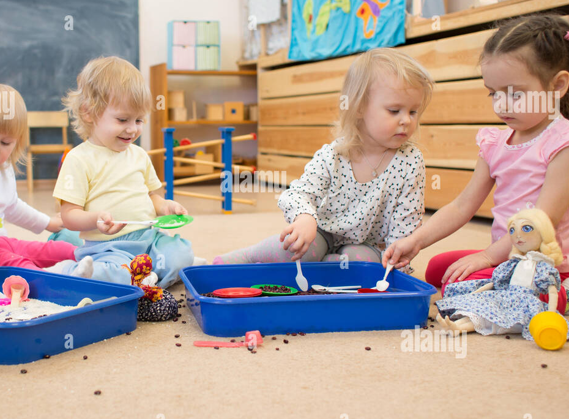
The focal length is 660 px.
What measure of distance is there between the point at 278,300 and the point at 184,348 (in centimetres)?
18

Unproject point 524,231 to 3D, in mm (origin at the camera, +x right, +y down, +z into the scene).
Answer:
(420, 39, 1171)

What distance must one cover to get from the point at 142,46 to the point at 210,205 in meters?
1.78

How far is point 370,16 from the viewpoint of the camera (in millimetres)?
3131

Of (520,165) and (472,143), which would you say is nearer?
(520,165)

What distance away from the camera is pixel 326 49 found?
3535mm

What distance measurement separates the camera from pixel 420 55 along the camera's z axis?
2816 mm

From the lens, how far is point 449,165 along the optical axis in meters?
2.69

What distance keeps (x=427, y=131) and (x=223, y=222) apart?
96 cm

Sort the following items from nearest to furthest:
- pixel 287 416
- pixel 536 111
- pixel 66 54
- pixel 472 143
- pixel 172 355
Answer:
pixel 287 416, pixel 172 355, pixel 536 111, pixel 472 143, pixel 66 54

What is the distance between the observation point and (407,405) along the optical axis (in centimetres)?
83

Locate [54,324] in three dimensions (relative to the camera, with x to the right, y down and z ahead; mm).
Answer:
(-352, 175, 986)

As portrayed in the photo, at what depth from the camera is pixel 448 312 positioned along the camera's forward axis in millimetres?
1219

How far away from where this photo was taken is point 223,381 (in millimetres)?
905

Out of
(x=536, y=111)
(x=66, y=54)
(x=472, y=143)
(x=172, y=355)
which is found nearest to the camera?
(x=172, y=355)

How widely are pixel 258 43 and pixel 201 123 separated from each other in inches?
28.2

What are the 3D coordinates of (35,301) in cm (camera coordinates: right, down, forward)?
(-48, 17, 123)

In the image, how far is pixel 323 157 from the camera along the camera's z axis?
1.49 metres

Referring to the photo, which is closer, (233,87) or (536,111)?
(536,111)

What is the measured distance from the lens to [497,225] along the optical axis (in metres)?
1.45

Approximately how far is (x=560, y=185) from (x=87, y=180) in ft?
3.33

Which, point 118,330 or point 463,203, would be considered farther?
point 463,203

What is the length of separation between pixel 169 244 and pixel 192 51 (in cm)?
303
